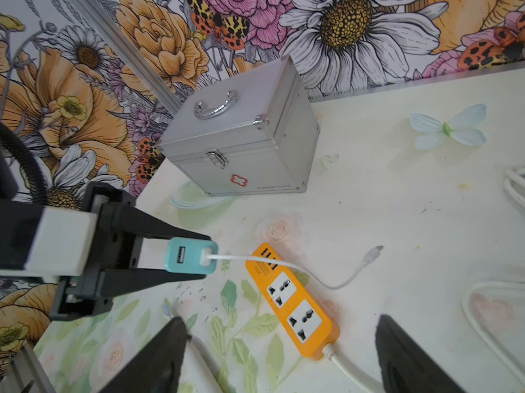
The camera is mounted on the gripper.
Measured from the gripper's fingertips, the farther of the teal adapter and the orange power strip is the orange power strip.
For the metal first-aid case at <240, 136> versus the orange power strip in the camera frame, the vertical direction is up.
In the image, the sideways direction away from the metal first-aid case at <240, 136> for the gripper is right.
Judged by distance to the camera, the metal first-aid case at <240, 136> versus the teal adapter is farther.
